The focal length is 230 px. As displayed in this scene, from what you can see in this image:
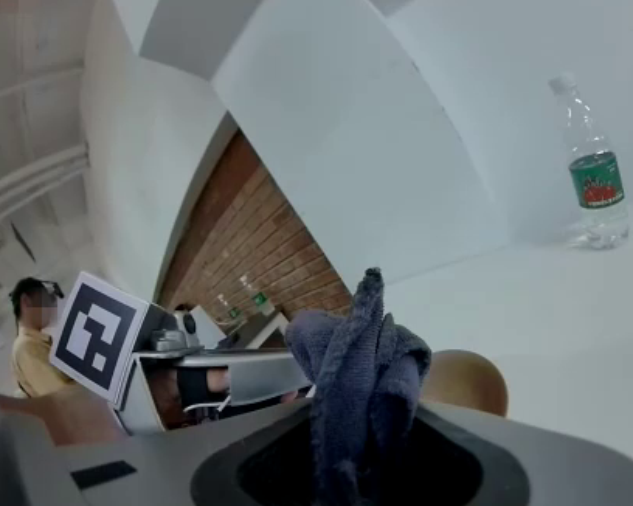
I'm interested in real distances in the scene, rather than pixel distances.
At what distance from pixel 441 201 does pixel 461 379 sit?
1.104 feet

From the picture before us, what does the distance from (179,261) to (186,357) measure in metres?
1.957

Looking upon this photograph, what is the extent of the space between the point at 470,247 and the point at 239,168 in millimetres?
924

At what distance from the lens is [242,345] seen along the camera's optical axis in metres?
1.099

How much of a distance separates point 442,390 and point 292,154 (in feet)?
1.814

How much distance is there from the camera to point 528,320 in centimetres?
19.5

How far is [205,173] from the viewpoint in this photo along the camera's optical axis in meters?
1.019

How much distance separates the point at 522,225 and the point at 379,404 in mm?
441

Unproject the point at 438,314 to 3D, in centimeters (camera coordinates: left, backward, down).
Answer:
(-18.9, -32.5, 9.4)

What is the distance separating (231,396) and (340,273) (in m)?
0.515

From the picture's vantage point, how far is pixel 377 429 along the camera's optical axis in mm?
68

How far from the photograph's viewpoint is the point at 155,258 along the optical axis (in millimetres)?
1710

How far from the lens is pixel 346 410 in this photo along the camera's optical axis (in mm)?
69

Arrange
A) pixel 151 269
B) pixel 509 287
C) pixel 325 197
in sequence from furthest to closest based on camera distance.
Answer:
pixel 151 269 → pixel 325 197 → pixel 509 287

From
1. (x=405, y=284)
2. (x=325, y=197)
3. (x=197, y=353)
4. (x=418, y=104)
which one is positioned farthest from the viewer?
(x=325, y=197)

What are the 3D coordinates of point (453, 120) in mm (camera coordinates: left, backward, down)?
(-218, -328, -230)

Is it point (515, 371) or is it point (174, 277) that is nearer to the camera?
point (515, 371)

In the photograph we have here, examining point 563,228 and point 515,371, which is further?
point 563,228

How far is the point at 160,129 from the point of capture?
3.158ft

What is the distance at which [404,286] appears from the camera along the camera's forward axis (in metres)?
0.490

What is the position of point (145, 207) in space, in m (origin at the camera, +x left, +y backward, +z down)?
(1.119, -1.415, -0.313)

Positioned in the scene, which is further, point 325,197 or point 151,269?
point 151,269

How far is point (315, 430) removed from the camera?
68 mm
